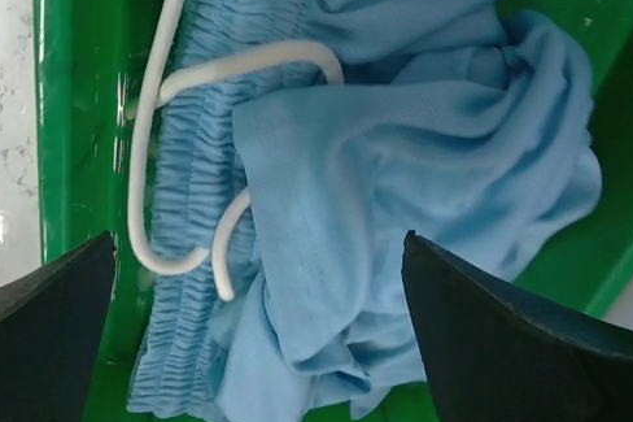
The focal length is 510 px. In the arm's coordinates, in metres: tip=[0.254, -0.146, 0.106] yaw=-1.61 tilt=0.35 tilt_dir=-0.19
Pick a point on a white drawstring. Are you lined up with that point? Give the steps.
White drawstring: pixel (289, 51)
Going straight down, the gripper lands at: (250, 167)
Gap right in the picture ≈ 0.013 m
Gap up in the picture ≈ 0.049 m
Picture right, in the arm's axes = (cos(yaw), sin(yaw)) = (cos(-1.61), sin(-1.61)) = (-0.039, -0.999)
Picture up, in the arm's axes = (-sin(yaw), cos(yaw)) = (0.999, -0.039)
Move = gap right × picture right + gap up × picture up = 0.013 × (-0.039, -0.999) + 0.049 × (0.999, -0.039) = (0.048, -0.015) m
New position = tip + move = (0.254, -0.146) + (0.048, -0.015) = (0.302, -0.161) m
Distance to move = √(0.048² + (-0.015)²) = 0.050 m
Lined up (within 0.02 m)? 0.050 ≥ 0.02, so no
